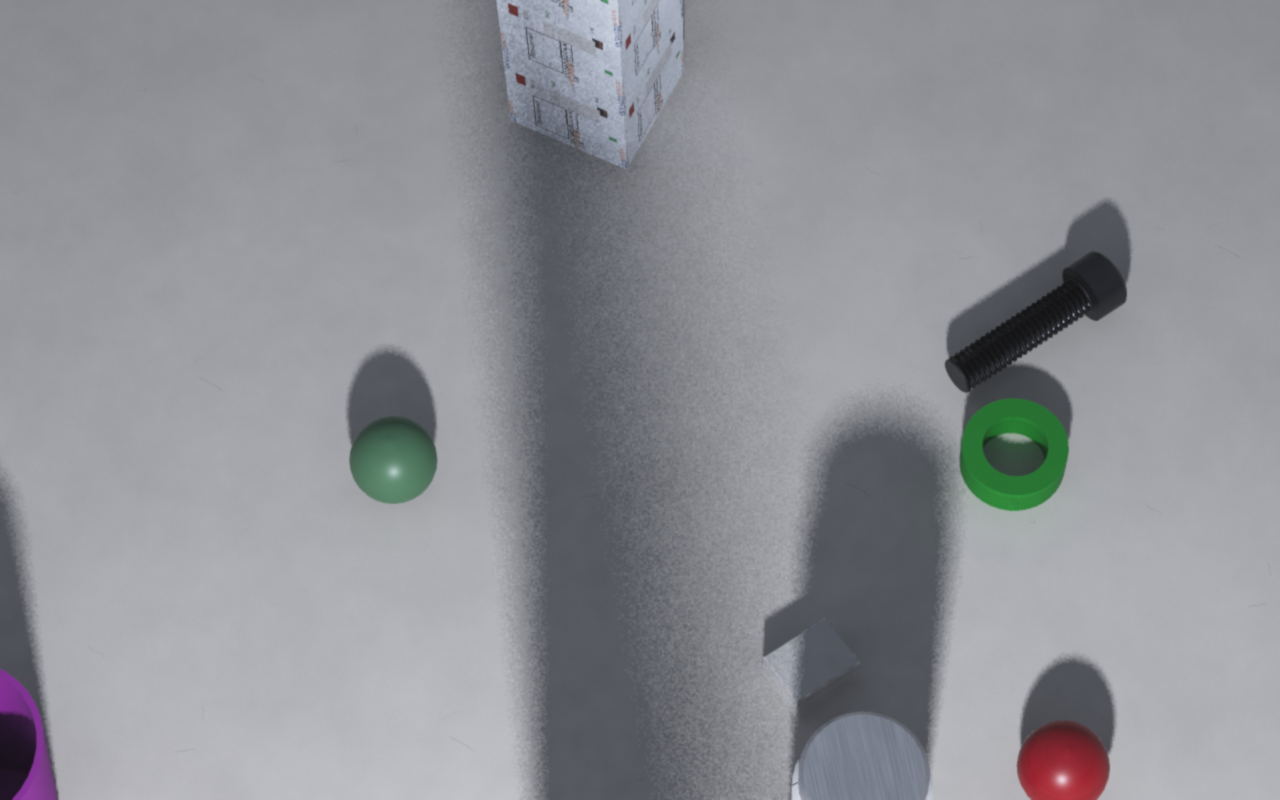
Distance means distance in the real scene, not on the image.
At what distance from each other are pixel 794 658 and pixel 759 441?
12.6 centimetres

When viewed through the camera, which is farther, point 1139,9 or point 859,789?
point 1139,9

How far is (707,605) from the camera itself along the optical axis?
1532mm

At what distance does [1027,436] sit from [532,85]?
0.306 meters

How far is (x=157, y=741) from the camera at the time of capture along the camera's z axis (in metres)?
1.509

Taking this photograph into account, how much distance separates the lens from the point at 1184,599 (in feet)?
5.012

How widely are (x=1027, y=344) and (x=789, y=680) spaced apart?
215 mm

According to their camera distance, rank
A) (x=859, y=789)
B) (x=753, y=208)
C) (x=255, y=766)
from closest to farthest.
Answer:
1. (x=859, y=789)
2. (x=255, y=766)
3. (x=753, y=208)

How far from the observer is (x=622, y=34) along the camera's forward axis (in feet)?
5.008

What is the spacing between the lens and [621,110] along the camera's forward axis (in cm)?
158.6

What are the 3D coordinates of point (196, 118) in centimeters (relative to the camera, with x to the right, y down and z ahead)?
(-23.2, -14.7, 165.9)

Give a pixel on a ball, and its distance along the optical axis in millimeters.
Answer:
(393, 460), 1525 millimeters

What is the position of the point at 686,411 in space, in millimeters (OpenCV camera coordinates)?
(23, 6, 1578)

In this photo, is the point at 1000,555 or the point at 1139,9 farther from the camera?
the point at 1139,9

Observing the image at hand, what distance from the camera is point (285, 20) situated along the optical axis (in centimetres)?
168.4

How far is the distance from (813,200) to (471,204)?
176 mm

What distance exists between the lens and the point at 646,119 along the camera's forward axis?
5.358 ft

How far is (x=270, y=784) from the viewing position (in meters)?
1.498
